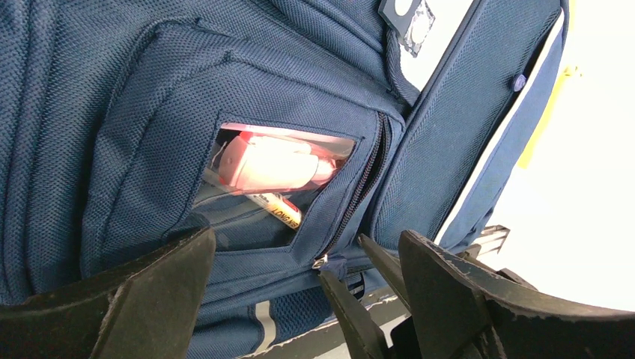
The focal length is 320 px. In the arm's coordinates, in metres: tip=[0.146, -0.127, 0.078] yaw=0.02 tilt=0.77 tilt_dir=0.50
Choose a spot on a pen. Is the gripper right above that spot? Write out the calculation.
Pen: at (278, 210)
Where the gripper would land: (273, 209)
Offset right in the image ~ 0.003 m
Offset up in the image ~ -0.002 m
Image right, in the arm's axes = (cos(yaw), sin(yaw)) = (cos(0.02), sin(0.02)) = (1.000, 0.020)
Image up, in the arm's axes = (-sin(yaw), cos(yaw)) = (-0.020, 1.000)
Move = offset right * image right + offset up * image up = 0.003 * (1.000, 0.020) + (-0.002) * (-0.020, 1.000) = (0.003, -0.002) m
Goal = tip + move = (0.146, -0.127) + (0.003, -0.002) = (0.149, -0.129) m
Distance to move = sqrt(0.003**2 + (-0.002)**2) = 0.004 m
Lined up (within 0.02 m)? 0.004 < 0.02, so yes
